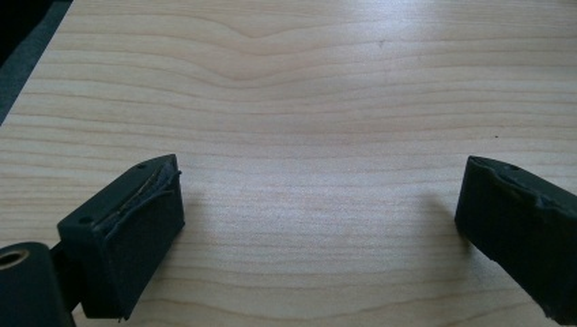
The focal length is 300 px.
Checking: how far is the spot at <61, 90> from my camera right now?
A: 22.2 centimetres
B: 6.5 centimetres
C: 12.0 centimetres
C

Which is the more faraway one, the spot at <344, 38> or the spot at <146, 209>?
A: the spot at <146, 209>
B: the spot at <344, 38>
B

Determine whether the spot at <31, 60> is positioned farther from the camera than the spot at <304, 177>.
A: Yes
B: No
A

